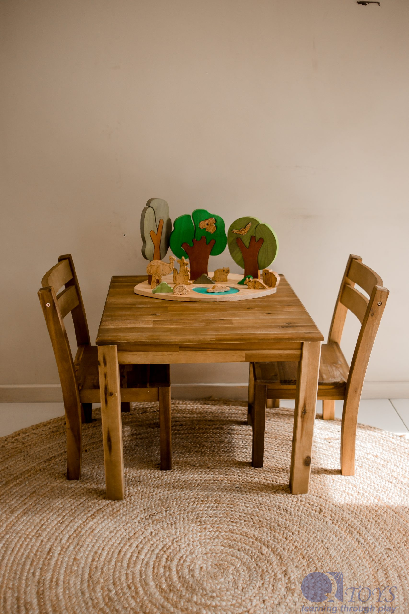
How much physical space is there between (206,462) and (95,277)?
97cm

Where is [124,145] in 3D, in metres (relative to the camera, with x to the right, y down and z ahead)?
(-0.35, -0.70, 1.99)

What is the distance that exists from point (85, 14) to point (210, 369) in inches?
64.6

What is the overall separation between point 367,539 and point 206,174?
1.53 m

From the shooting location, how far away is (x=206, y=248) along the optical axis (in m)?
1.84

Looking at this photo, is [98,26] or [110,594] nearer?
[110,594]

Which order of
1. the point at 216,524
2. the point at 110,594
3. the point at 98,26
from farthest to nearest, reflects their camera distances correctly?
the point at 98,26 > the point at 216,524 > the point at 110,594

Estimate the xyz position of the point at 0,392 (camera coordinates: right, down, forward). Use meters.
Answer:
(-1.01, 0.42, 2.27)

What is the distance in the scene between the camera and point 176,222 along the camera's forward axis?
1.80m

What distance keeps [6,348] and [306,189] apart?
63.2 inches

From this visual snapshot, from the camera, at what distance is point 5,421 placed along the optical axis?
7.00 feet

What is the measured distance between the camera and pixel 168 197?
205cm

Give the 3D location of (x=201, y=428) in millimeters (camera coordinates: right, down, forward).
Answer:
(-12, 543, 2053)

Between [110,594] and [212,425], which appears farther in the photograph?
[212,425]

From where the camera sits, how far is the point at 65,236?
2.10 meters

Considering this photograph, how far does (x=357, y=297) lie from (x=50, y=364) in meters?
1.48

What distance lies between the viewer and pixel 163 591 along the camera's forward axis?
1.26 metres

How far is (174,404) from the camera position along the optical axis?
2.25 metres

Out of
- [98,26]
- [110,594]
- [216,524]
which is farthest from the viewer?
[98,26]

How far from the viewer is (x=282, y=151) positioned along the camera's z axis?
201 centimetres

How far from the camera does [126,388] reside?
161 cm

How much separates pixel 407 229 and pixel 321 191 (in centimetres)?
45

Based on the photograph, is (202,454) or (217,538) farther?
(202,454)
